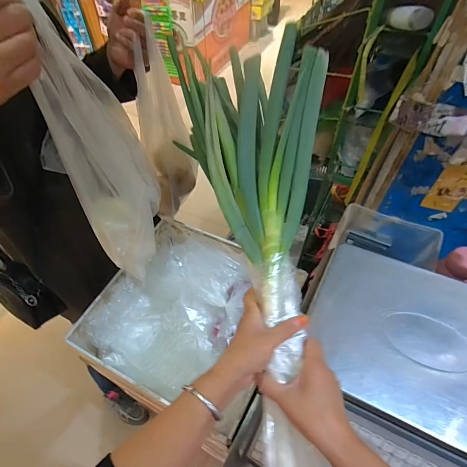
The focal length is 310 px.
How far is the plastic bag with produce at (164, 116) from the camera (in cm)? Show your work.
Endpoints: (144, 15), (189, 194)
Physical span ≈ 39.6 cm
Apparent span = √((189 − 144)² + (194 − 15)²) = 185 px
Distance = focal length × physical span / apparent span = 310 × 39.6 / 185 = 66.4 cm
